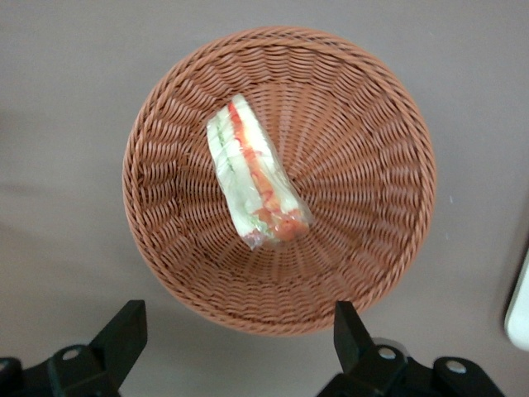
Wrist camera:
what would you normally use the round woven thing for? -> holding or serving food
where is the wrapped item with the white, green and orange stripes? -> in the round woven basket
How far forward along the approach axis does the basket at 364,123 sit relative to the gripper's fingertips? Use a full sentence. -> In the pointing direction, the distance still to close between the jaws and the basket at 364,123 is 7 inches.
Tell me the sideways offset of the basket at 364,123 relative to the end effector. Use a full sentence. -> Lining my fingers up with the basket at 364,123 takes a sideways move of 4 inches right.
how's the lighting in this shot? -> it's soft and a bit dim, with faint shadows on the grey surface.
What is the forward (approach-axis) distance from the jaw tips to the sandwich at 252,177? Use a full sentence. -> Measured along the approach axis, the fingertips are short of the sandwich at 252,177 by 4 inches.
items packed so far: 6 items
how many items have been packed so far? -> 6 items have been packed so far.
